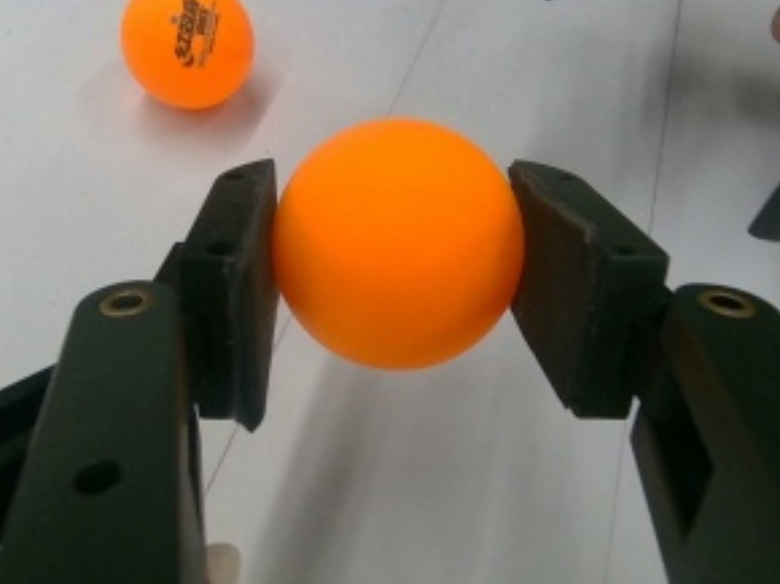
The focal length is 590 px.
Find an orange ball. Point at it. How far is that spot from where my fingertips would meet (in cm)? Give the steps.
Where the fingertips would meet: pixel (380, 235), depth ≈ 10.8 cm
Orange ball: pixel (396, 230), depth ≈ 7.1 cm
Ahead = object depth - fingertip depth = 7.1 - 10.8 = -3.7 cm
Right of the fingertips ≈ 0.0 cm
Down from the fingertips ≈ 0.1 cm
Straight-line distance = sqrt(ahead^2 + right^2 + down^2) = sqrt((-3.7)^2 + 0.0^2 + 0.1^2) = 3.7 cm
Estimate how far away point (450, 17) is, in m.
0.234
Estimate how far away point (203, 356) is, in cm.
6.7
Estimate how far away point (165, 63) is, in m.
0.167
